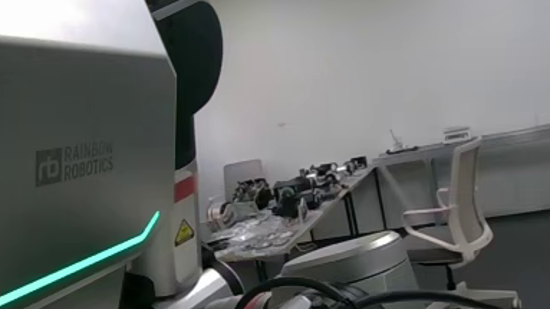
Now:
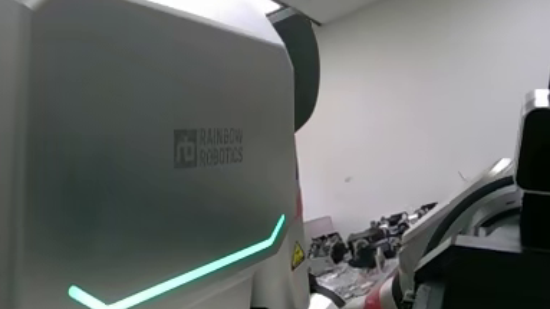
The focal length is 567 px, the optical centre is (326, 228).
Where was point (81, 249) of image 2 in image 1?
out of view
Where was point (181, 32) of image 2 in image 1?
[46, 62]
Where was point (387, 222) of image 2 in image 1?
[315, 171]
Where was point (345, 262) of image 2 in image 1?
[269, 209]
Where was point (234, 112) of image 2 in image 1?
[105, 127]
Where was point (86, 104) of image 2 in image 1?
out of view
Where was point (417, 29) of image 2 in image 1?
out of view
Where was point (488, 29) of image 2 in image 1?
out of view
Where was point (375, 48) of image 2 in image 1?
out of view
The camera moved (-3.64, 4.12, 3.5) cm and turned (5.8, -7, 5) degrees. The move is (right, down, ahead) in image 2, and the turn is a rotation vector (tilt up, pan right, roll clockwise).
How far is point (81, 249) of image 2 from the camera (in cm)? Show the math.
In image 1: out of view, so can't triangulate
Depth by eye ≈ 18.5 cm
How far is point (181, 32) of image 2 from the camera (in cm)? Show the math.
In image 1: (46, 62)
Lens distortion: small
With the camera's turn undone = (46, 62) rotated by (-5.8, 7, -5) degrees = (123, 150)
Shift in y = 150 - 32 = 118 px
Pixels from centre = 150 - 228 = -78 px
Depth = (focal length × move down - pixels from centre × move ahead) / shift = (567 × 4.12 - (-78) × 3.5) / 118 = (2336.04 - (-273)) / 118 = 2609.04 / 118 = 22.1 cm
